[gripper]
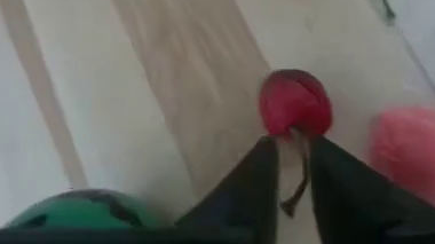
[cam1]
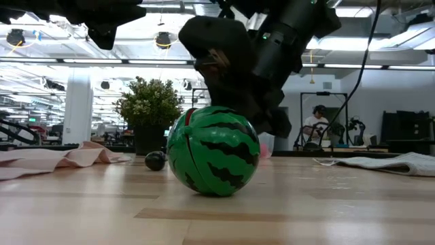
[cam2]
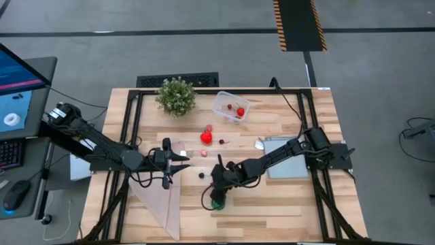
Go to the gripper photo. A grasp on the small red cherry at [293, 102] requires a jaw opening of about 23 millimetres.
